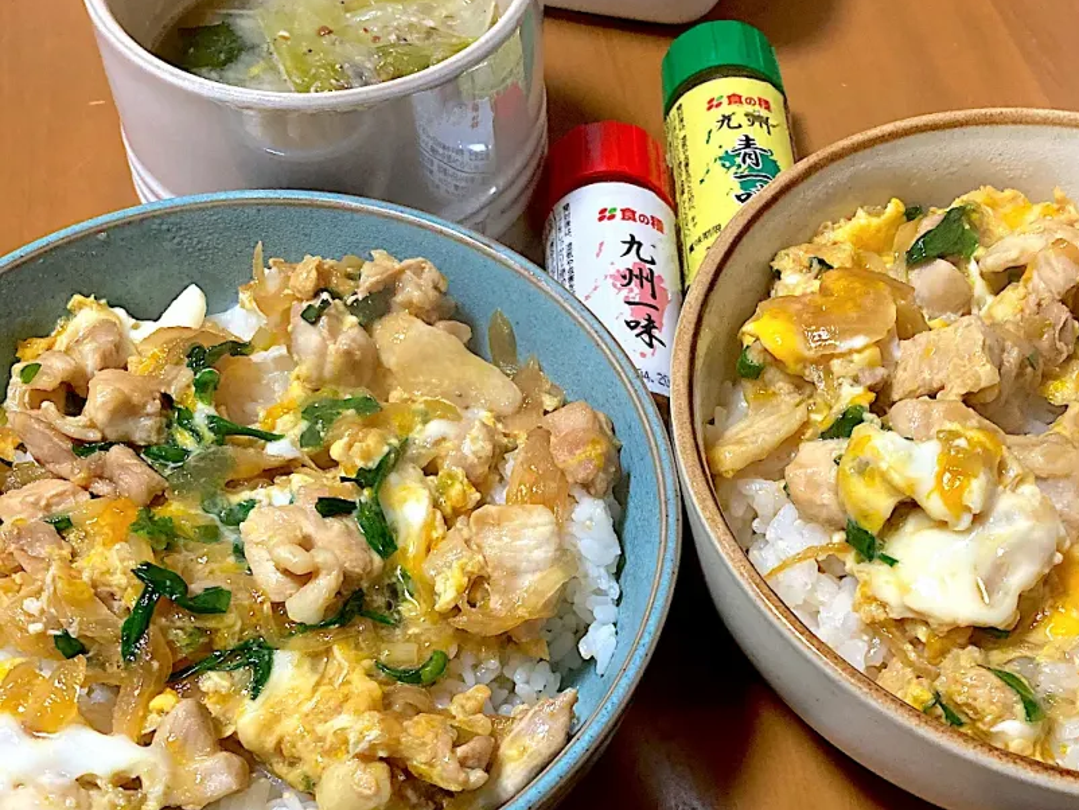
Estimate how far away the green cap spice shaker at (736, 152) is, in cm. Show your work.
Opposite edges: (673, 41), (703, 260)
True size: about 7.2 cm
Size in pixels = sqrt((703 - 673)^2 + (260 - 41)^2) = 221 px
Focal length: about 1430 px
Depth = focal length * true size / size in pixels = 1430 * 7.2 / 221 = 46.6 cm
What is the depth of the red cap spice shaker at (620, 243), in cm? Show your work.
Opposite edges: (651, 137), (649, 391)
True size: about 8.0 cm
Size in pixels = sqrt((651 - 649)^2 + (391 - 137)^2) = 254 px
Depth = focal length * true size / size in pixels = 1430 * 8.0 / 254 = 45.0 cm
